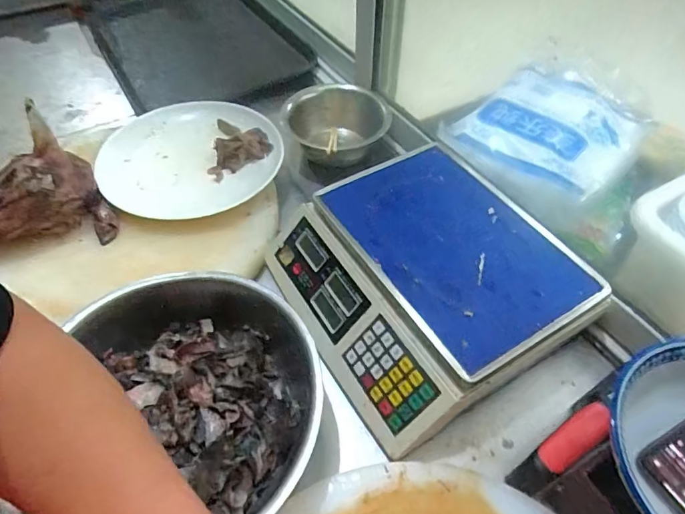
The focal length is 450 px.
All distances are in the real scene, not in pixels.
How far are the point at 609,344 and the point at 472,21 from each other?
31.12 inches

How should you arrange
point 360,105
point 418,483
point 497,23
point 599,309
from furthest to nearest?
point 497,23 > point 360,105 > point 599,309 > point 418,483

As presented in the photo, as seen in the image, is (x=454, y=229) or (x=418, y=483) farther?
(x=454, y=229)

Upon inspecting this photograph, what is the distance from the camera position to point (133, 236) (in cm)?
65.3

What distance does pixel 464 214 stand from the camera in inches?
22.72

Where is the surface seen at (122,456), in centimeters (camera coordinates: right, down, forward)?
(-14.8, 13.4, 30.3)

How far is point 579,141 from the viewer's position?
30.04 inches

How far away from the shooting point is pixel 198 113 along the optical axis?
78.4 cm

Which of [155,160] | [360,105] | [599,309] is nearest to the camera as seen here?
[599,309]

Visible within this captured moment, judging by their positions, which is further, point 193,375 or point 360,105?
point 360,105

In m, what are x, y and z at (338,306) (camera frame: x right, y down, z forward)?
(-0.005, 0.062, 0.562)

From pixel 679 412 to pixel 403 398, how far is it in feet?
0.84

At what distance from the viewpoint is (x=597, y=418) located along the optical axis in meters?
0.47

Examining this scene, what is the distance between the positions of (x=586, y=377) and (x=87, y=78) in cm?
109.7

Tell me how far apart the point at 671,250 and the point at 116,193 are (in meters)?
0.82

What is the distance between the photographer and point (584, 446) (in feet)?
1.52

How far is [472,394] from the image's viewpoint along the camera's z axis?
0.46 metres

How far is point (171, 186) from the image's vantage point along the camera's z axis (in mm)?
727

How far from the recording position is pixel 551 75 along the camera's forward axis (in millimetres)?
824

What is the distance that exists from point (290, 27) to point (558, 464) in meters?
0.92

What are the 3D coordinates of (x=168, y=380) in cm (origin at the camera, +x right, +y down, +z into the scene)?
(-18.0, 12.8, 46.7)

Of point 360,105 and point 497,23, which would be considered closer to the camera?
point 360,105

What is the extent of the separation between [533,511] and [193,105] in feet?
2.50
